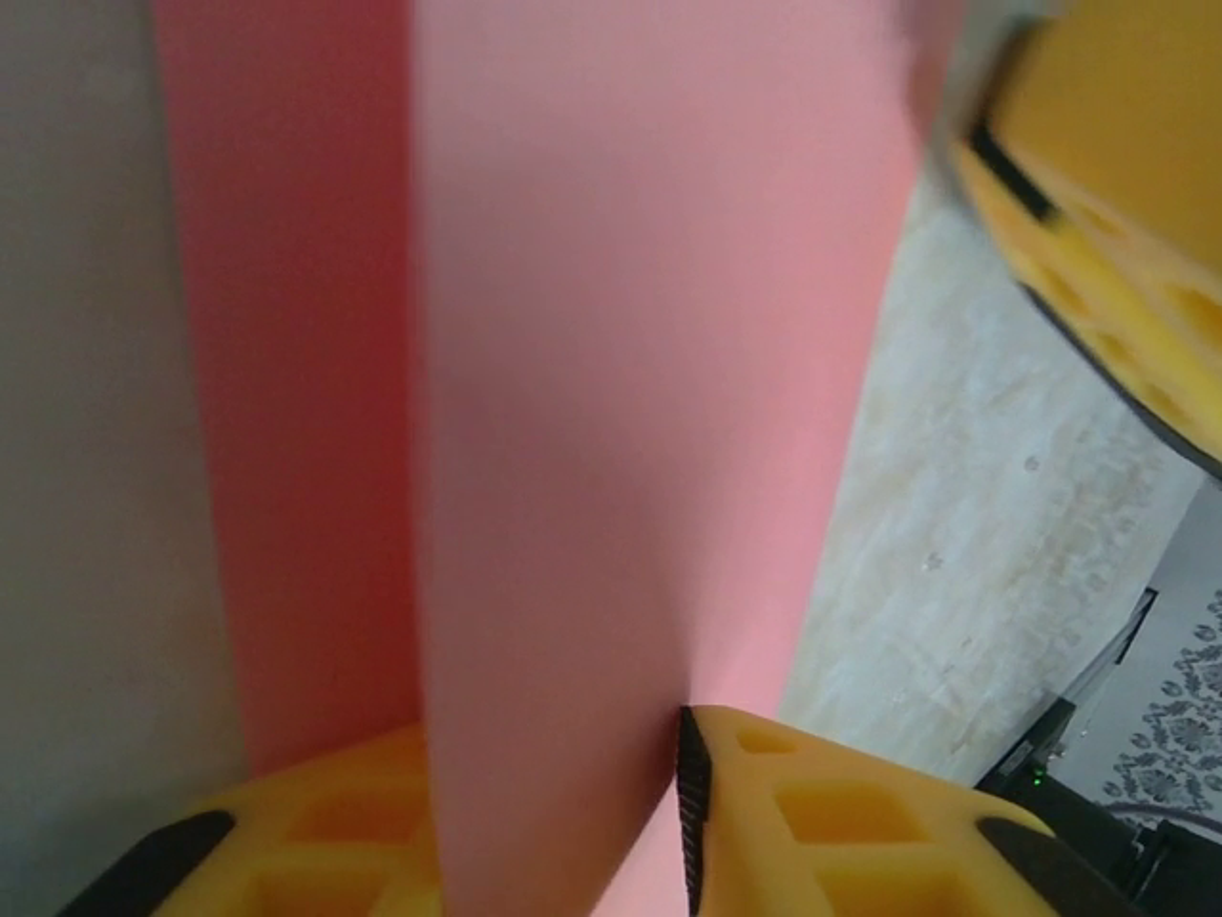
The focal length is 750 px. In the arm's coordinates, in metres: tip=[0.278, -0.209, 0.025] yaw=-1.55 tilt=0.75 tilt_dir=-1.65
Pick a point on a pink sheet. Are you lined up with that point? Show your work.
Pink sheet: pixel (663, 186)
Spot straight below the gripper: (604, 739)
Error right in the image ≈ 0.011 m
Error up in the image ≈ 0.064 m
Image right, in the arm's axes = (cos(yaw), sin(yaw)) = (cos(-1.55), sin(-1.55)) = (0.021, -1.000)
Image up, in the arm's axes = (-sin(yaw), cos(yaw)) = (1.000, 0.021)
Move = error right × image right + error up × image up = 0.011 × (0.021, -1.000) + 0.064 × (1.000, 0.021) = (0.064, -0.010) m
Target = tip + move = (0.278, -0.209) + (0.064, -0.010) = (0.342, -0.219) m
Length of the move = √(0.064² + (-0.010)²) = 0.065 m
Lined up (within 0.02 m)? 0.065 ≥ 0.02, so no
